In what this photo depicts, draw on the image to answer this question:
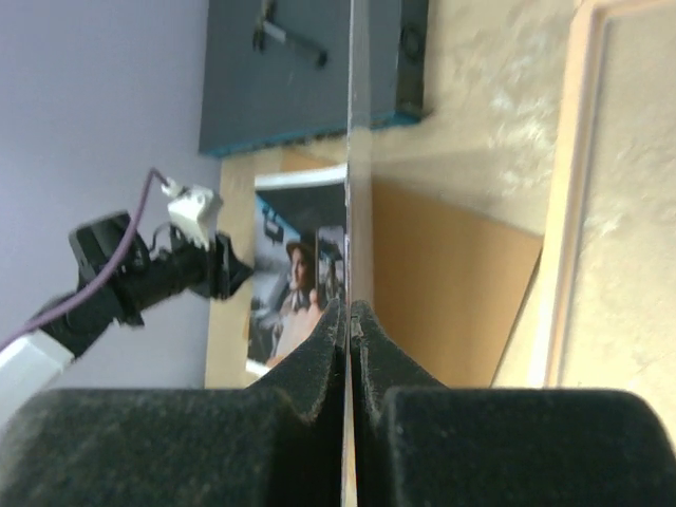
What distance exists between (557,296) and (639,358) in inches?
2.92

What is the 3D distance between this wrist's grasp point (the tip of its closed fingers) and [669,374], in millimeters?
289

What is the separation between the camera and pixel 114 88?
2.422ft

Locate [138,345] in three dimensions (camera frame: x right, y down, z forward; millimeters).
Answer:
(-342, 159, 795)

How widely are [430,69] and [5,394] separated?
0.535 meters

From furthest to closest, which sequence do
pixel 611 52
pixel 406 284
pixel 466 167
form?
pixel 406 284 > pixel 466 167 > pixel 611 52

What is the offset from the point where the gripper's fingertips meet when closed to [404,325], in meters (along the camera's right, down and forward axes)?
(0.067, 0.060, 0.339)

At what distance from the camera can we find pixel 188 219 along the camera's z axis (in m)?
0.580

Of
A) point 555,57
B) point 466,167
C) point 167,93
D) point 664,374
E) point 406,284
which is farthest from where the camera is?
point 167,93

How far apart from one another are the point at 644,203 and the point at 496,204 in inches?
4.72

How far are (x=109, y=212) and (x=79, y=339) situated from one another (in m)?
0.311

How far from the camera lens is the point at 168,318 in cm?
82.4

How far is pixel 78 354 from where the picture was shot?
49.6 centimetres

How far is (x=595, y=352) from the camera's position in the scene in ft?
1.141

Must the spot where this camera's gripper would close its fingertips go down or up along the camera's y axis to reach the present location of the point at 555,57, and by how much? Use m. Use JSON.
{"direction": "up", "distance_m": 0.183}

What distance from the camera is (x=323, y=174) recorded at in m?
0.598

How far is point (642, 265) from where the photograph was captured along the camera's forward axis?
1.071ft

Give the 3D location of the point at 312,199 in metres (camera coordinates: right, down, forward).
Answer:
(-0.034, -0.072, 0.614)

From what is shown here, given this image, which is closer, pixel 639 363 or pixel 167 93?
pixel 639 363

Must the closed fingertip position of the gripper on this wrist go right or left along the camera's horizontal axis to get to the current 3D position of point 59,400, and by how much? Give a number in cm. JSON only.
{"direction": "left", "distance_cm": 2.4}

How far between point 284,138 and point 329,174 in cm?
7.7

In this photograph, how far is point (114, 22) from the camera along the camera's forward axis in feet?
2.397

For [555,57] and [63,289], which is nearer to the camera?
[555,57]

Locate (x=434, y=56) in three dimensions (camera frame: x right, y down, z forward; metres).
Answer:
(0.101, -0.205, 0.475)

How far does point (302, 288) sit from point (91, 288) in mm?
252

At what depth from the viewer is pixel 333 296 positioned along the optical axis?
0.573 metres

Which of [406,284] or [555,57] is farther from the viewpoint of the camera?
[406,284]
